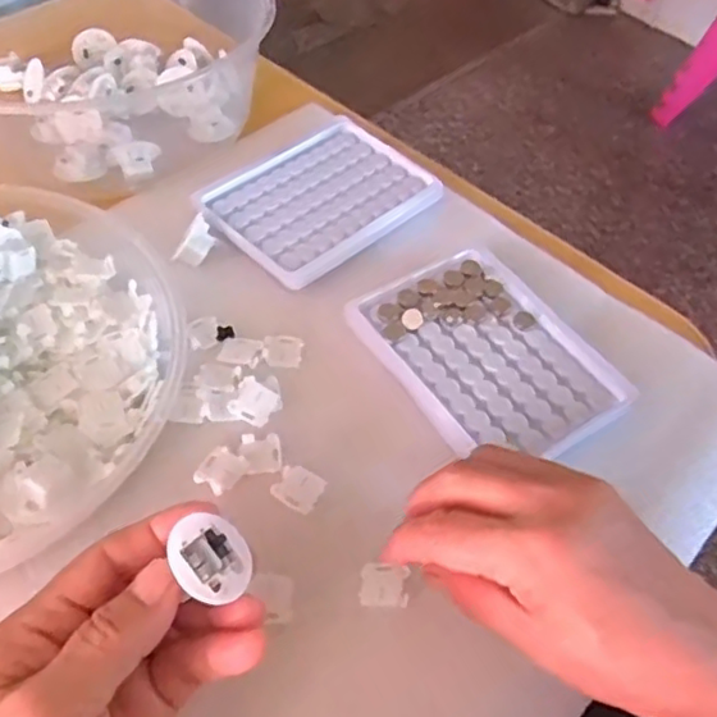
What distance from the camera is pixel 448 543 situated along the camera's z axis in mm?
270

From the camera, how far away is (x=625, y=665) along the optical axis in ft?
0.815

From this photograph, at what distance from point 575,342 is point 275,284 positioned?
0.553 ft

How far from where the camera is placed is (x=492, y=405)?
1.205 feet

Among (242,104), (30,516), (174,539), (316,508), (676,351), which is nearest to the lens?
(174,539)

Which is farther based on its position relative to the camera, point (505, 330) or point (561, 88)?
point (561, 88)

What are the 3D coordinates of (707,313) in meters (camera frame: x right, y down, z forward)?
(0.702, -0.091, 1.472)

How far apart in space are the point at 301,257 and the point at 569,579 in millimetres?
243

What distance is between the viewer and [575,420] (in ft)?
1.198

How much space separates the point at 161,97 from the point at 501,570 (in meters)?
0.402

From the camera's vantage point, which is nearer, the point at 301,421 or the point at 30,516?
the point at 30,516

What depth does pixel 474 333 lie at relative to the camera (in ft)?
1.286

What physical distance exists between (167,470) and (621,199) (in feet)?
5.036

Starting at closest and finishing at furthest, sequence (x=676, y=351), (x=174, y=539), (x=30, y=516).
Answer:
(x=174, y=539) < (x=30, y=516) < (x=676, y=351)

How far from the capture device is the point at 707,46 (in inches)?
68.71

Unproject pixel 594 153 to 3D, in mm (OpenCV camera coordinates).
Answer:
(556, -483, 1721)

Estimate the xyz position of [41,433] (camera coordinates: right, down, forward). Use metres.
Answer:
(-0.142, 0.034, 0.327)

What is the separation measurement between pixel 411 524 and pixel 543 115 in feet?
5.607

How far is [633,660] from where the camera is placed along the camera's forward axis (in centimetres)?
24.8

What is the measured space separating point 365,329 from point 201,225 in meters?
0.118

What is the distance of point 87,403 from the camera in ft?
1.119

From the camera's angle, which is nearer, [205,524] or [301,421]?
[205,524]

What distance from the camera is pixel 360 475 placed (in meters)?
0.348
